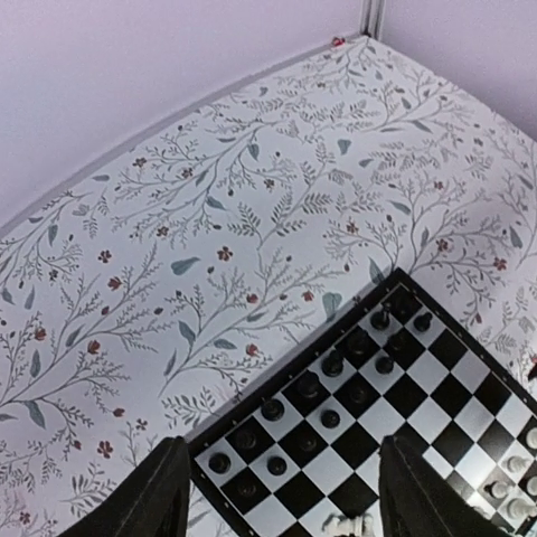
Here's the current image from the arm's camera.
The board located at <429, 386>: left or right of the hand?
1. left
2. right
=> 2
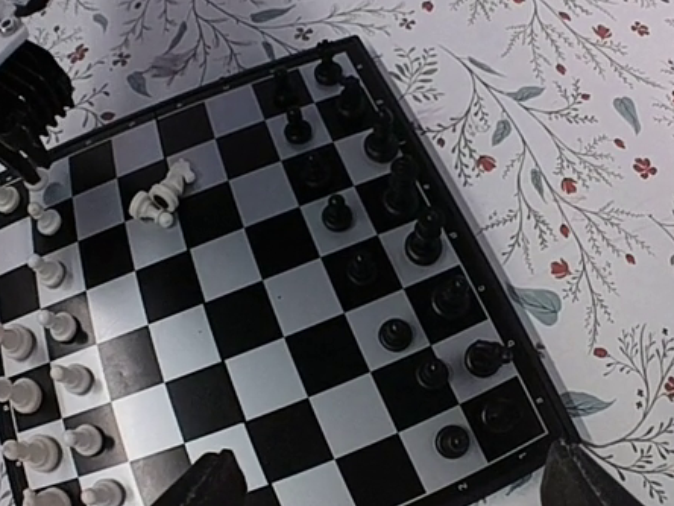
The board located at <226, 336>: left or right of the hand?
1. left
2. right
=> 1
